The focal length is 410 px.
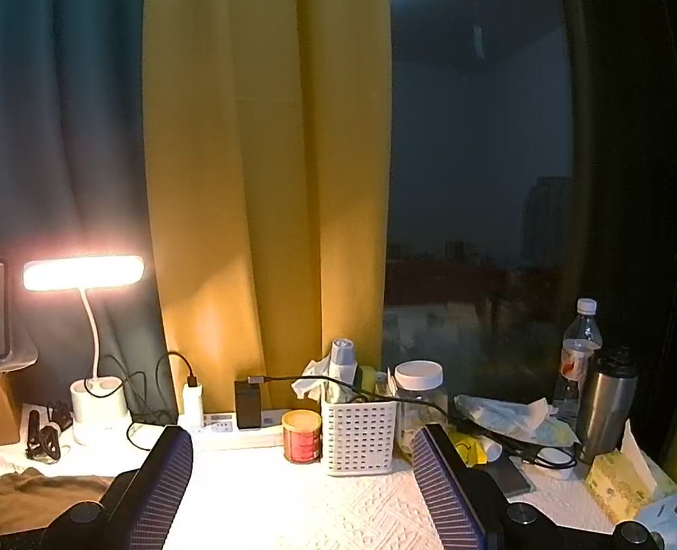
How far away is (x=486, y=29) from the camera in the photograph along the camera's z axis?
765mm

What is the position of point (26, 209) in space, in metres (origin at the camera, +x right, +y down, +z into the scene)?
(-0.467, -0.116, 0.490)

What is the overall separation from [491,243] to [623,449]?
52.7 cm

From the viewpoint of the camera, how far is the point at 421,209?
77.6cm

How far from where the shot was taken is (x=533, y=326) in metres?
0.87

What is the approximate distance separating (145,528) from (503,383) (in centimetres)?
89.9

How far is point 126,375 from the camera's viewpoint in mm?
598

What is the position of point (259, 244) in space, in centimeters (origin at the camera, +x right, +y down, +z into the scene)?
(-11.0, -4.3, 56.9)

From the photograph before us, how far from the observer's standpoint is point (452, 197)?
806 millimetres

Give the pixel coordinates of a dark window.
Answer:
(475,151)

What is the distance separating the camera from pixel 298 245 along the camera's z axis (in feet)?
1.95

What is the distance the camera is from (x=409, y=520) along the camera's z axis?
16.82 inches

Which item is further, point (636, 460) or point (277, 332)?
point (277, 332)

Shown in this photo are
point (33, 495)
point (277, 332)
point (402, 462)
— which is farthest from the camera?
point (277, 332)

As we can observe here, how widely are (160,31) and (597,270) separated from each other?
1035 millimetres

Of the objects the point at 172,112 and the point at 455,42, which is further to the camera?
the point at 455,42

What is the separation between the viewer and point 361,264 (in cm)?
53.2

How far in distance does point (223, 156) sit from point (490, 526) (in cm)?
50.0
